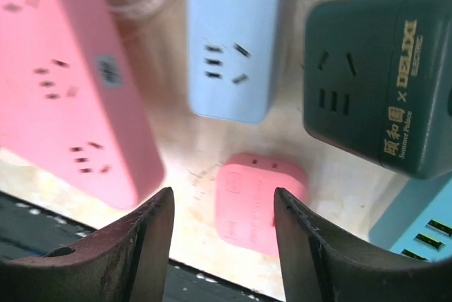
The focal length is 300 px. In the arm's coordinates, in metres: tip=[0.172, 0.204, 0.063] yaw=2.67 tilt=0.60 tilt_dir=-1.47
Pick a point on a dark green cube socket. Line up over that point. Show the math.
Dark green cube socket: at (402, 80)
Spot straight below the gripper: (246, 164)
Error right in the picture ≈ 0.064 m
Error up in the picture ≈ 0.062 m
Picture right, in the arm's axes = (cos(yaw), sin(yaw)) = (cos(2.67), sin(2.67)) = (-0.891, 0.454)
Picture up, in the arm's axes = (-sin(yaw), cos(yaw)) = (-0.454, -0.891)
Move = error right × picture right + error up × picture up = 0.064 × (-0.891, 0.454) + 0.062 × (-0.454, -0.891) = (-0.085, -0.026) m
Target = tip + move = (0.172, 0.204) + (-0.085, -0.026) = (0.087, 0.178) m
Length of the move = √((-0.085)² + (-0.026)²) = 0.089 m
Lined up before moving (within 0.02 m)? 0.089 ≥ 0.02, so no
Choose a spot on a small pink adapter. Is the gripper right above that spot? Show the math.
Small pink adapter: at (253, 208)
Spot straight below the gripper: (246, 164)
Error right in the picture ≈ 0.006 m
Error up in the picture ≈ -0.029 m
Picture right, in the arm's axes = (cos(yaw), sin(yaw)) = (cos(2.67), sin(2.67)) = (-0.891, 0.454)
Picture up, in the arm's axes = (-sin(yaw), cos(yaw)) = (-0.454, -0.891)
Move = error right × picture right + error up × picture up = 0.006 × (-0.891, 0.454) + (-0.029) × (-0.454, -0.891) = (0.008, 0.029) m
Target = tip + move = (0.172, 0.204) + (0.008, 0.029) = (0.180, 0.233) m
Length of the move = √(0.008² + 0.029²) = 0.030 m
Lined up (within 0.02 m)? 0.030 ≥ 0.02, so no
